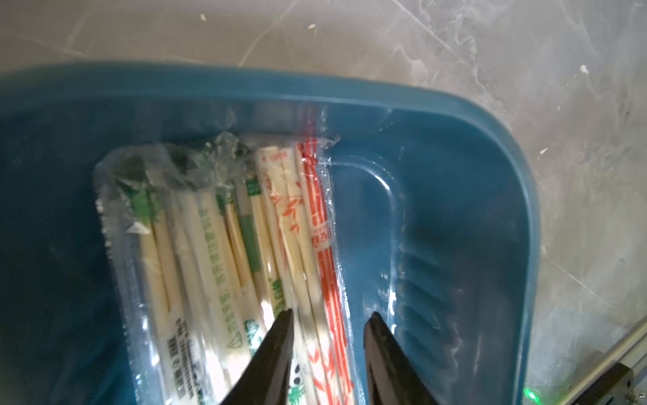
the shallow teal-blue plastic storage box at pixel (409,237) side-to-side offset from the gripper axis: right: 5 cm
forward reach from fingertips to the shallow teal-blue plastic storage box: 4 cm
